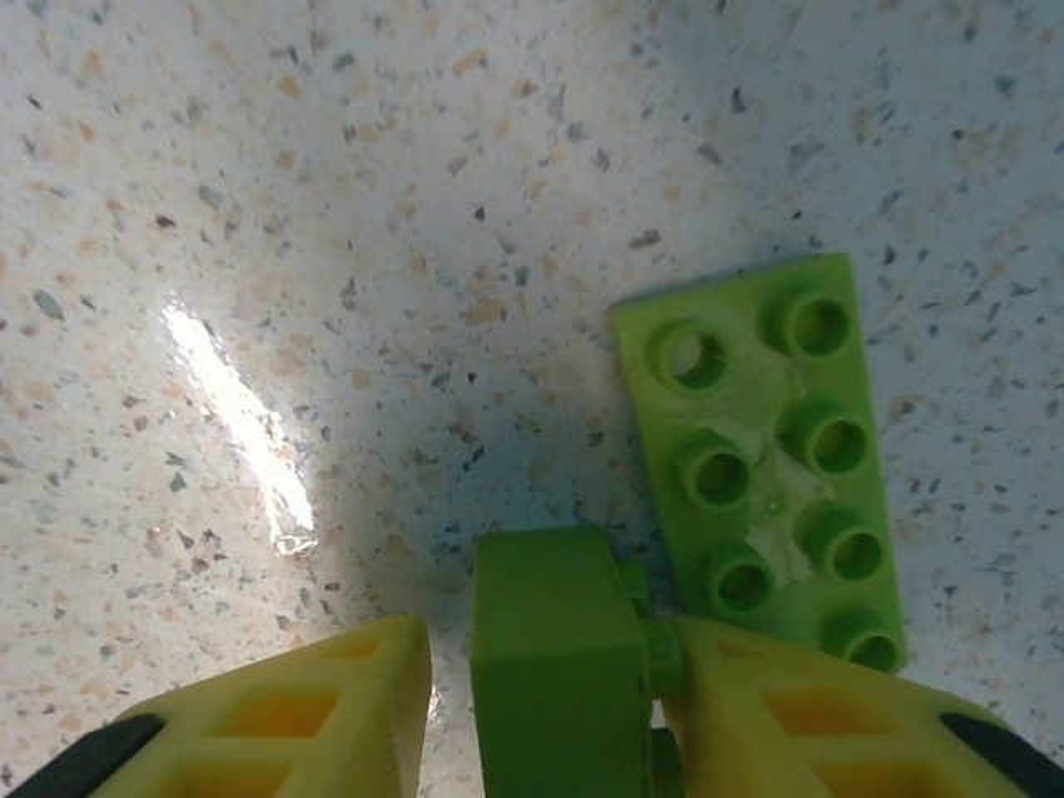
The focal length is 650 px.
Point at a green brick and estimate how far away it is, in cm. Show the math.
Location: (743, 366)
Edges: (656, 509), (877, 458)
Apparent size = sqrt((877 - 656)**2 + (509 - 458)**2) = 227 px
Real size ~ 3.0 cm
Distance from the camera = focal length * real size / apparent size = 650 * 3.0 / 227 = 8.6 cm
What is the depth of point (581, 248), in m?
0.090
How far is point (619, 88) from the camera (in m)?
0.086
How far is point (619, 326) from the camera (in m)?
0.084
